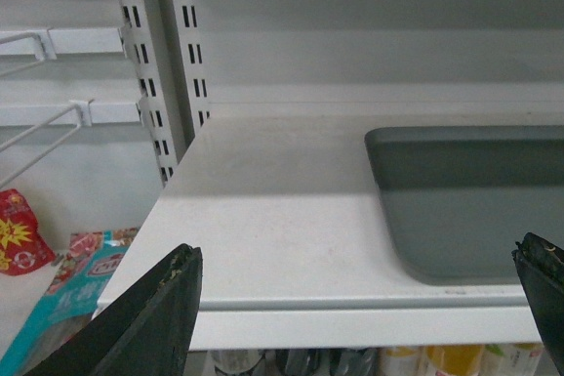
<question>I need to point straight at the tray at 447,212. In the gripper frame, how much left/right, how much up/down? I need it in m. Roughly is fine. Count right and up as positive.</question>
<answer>[0.11, -0.16]</answer>
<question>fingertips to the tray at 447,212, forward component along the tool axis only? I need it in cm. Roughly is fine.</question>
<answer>22</answer>
